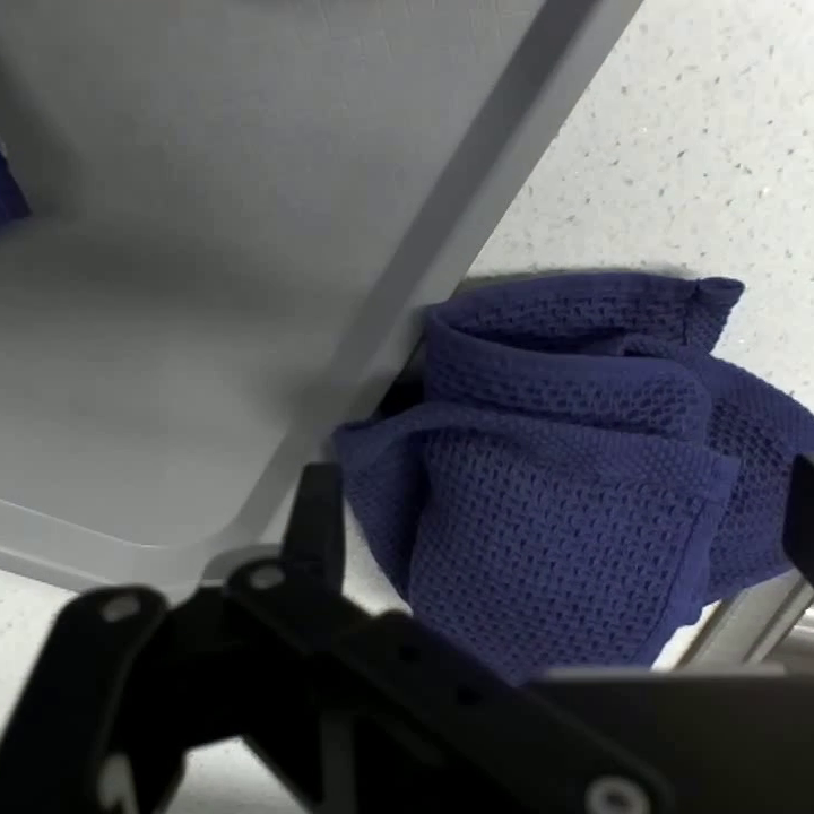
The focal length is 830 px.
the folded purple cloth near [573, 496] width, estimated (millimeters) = 154
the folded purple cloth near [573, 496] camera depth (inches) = 11
